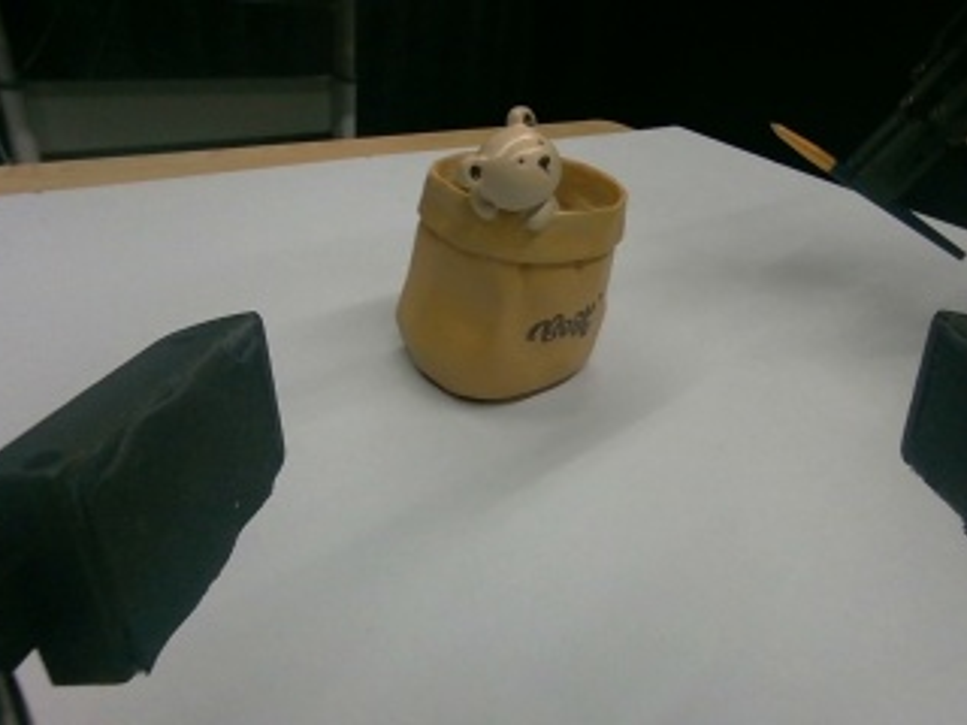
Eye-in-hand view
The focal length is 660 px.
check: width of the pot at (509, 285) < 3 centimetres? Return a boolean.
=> false
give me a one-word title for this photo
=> peekaboo
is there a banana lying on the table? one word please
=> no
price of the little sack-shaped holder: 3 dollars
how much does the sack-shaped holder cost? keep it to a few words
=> 3 dollars
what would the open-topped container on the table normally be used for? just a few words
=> holding small items
